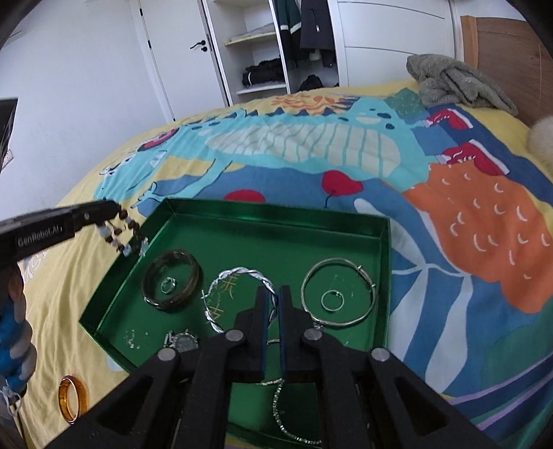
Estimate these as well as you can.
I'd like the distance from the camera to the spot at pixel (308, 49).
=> 39.8 in
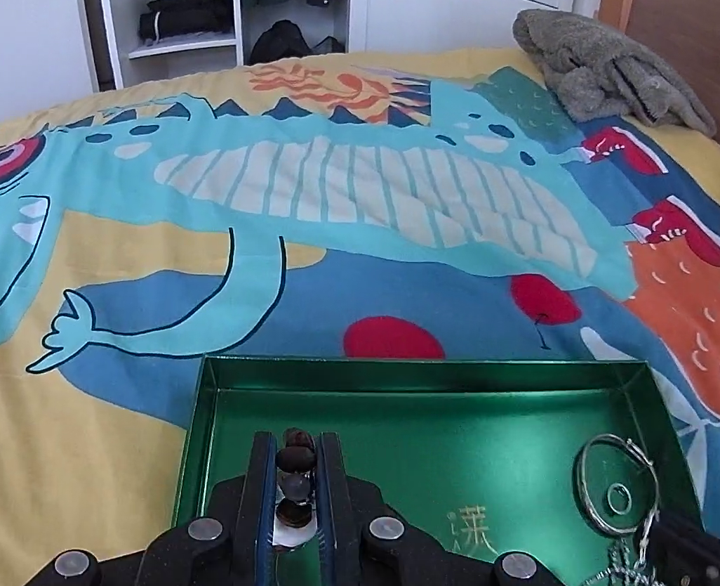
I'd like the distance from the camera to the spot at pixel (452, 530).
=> 7.9 in
